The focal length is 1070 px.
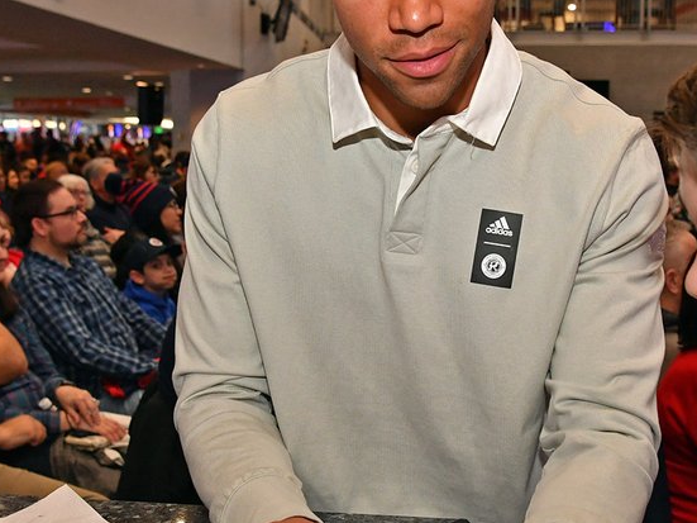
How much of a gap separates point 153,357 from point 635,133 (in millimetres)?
3894

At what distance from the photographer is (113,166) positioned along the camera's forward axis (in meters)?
10.6

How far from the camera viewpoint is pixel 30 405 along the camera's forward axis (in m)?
3.91

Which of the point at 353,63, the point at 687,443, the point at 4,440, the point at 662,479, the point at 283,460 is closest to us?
the point at 283,460

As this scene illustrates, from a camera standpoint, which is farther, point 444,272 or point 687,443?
point 687,443

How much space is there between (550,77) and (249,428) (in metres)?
0.67

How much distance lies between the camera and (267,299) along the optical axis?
1.56 metres

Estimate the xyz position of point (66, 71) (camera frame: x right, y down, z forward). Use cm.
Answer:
(-434, -292, 1718)

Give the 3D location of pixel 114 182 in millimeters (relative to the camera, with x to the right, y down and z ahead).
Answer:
(-1890, -628, 8932)

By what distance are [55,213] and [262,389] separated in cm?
336

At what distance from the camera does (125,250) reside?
5.69 metres

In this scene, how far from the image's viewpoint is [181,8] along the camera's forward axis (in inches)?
506

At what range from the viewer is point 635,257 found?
146cm

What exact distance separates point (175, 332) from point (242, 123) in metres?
0.36

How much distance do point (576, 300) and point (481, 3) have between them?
16.7 inches

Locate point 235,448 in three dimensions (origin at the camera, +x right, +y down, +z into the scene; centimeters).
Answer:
(-14, 24, 137)

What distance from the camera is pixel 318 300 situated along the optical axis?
1.55 metres

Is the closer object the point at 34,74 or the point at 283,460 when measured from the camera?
the point at 283,460

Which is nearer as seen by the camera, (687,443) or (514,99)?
(514,99)

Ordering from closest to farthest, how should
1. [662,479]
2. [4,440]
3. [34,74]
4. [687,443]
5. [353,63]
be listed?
1. [353,63]
2. [662,479]
3. [687,443]
4. [4,440]
5. [34,74]

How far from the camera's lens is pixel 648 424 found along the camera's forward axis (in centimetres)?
135

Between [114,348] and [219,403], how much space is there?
3.14 meters

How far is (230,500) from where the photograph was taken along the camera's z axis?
49.4 inches
